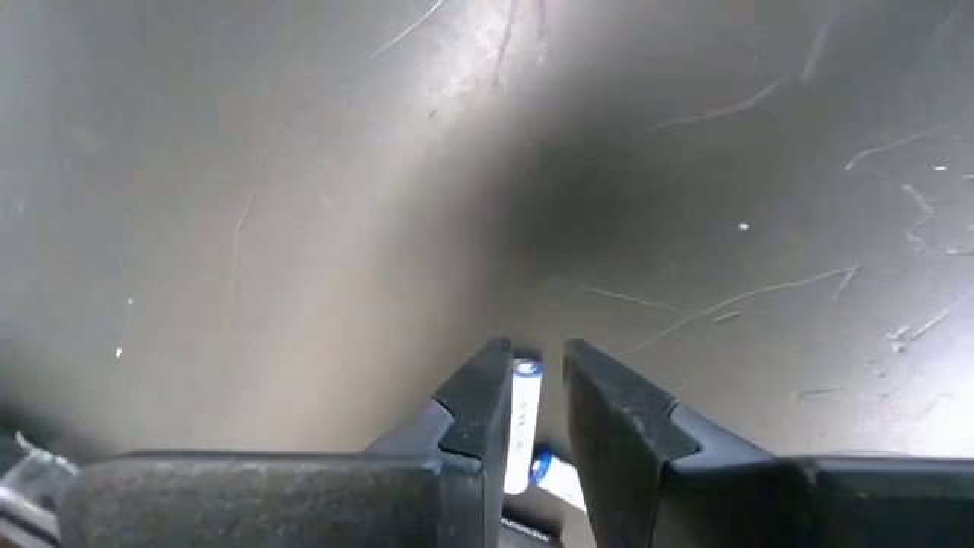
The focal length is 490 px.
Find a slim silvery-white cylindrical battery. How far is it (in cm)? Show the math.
Location: (525, 367)
Edge pixels: (519, 493), (527, 359)
Span in the image = √((527 - 519)² + (493 - 359)²) = 134 px
Physical span ≈ 4.3 cm
Distance from the camera = focal length × physical span / span in the image = 490 × 4.3 / 134 = 15.7 cm
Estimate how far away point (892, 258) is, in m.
0.130
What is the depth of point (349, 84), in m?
0.130
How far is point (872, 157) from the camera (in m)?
0.123
